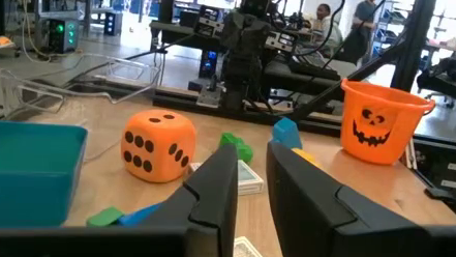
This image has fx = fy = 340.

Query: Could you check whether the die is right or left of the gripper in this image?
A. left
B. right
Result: A.
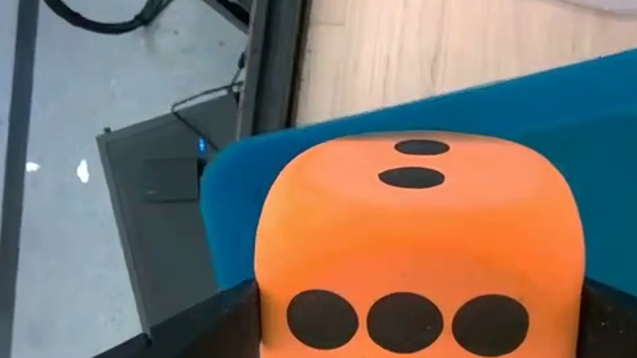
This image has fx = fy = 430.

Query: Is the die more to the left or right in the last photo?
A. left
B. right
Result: B.
